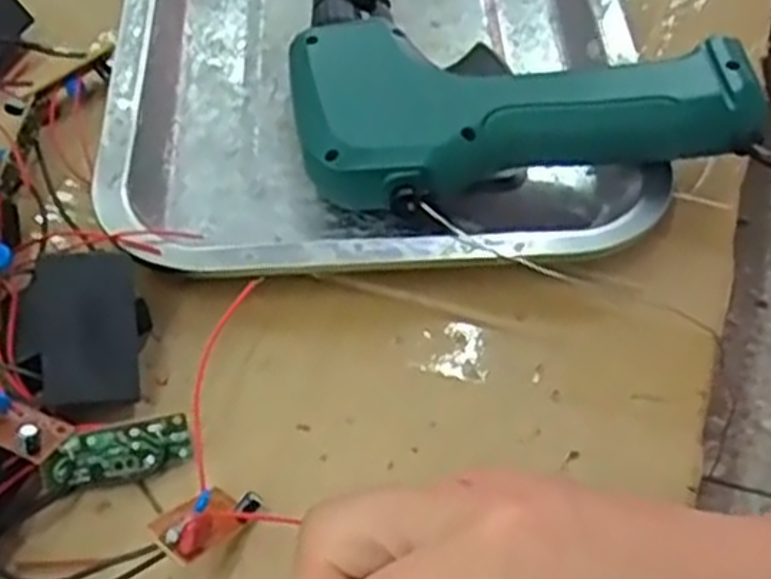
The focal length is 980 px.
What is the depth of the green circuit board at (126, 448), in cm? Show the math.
Edge pixels: (43, 466), (191, 440)
True size ≈ 4.6 cm
Size in the image = sqrt((191 - 43)^2 + (466 - 440)^2) = 150 px
Depth = focal length * true size / size in the image = 980 * 4.6 / 150 = 30.1 cm
